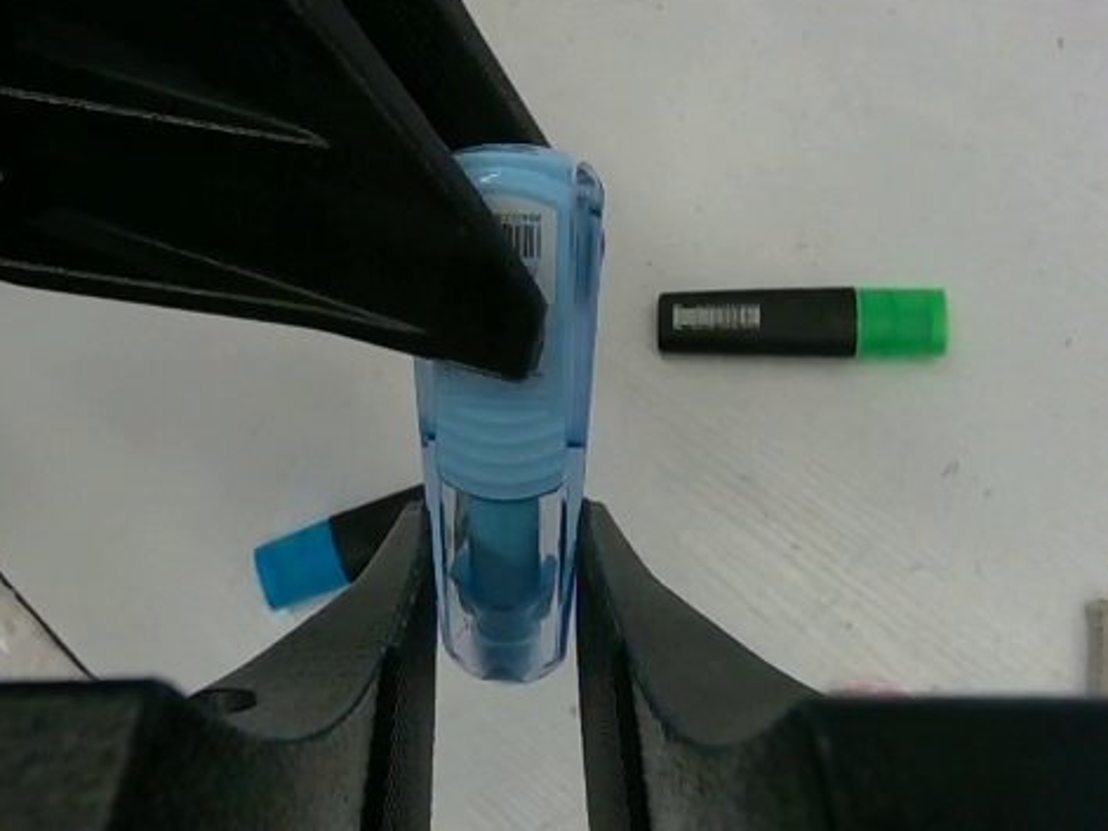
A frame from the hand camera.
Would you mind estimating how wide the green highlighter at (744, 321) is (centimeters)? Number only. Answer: 2.5
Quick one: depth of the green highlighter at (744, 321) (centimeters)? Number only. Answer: 34.6
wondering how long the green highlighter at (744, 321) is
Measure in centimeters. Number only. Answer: 10.3
